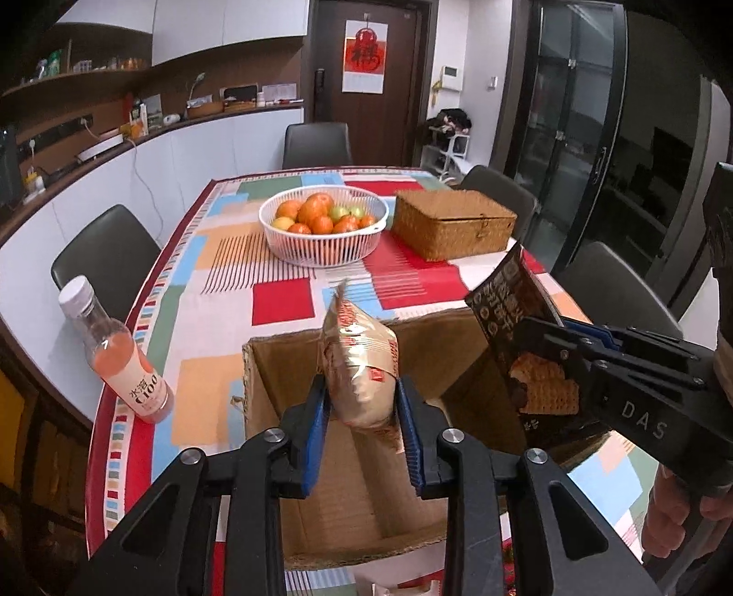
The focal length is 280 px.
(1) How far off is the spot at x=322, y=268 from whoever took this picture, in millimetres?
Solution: The distance between the lens and the spot at x=322, y=268 is 490 millimetres.
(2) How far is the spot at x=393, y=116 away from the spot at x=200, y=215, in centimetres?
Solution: The real-world distance between the spot at x=393, y=116 and the spot at x=200, y=215 is approximately 199.8 centimetres.
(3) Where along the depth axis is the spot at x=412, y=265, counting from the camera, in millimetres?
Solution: Relative to the camera, the spot at x=412, y=265 sits at a depth of 516 millimetres.
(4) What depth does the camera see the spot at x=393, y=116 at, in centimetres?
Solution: From where the picture was taken, the spot at x=393, y=116 is about 193.4 centimetres away.
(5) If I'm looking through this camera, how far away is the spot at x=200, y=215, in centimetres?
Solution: The camera is separated from the spot at x=200, y=215 by 65.8 centimetres.
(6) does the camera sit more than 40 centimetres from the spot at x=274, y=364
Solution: no
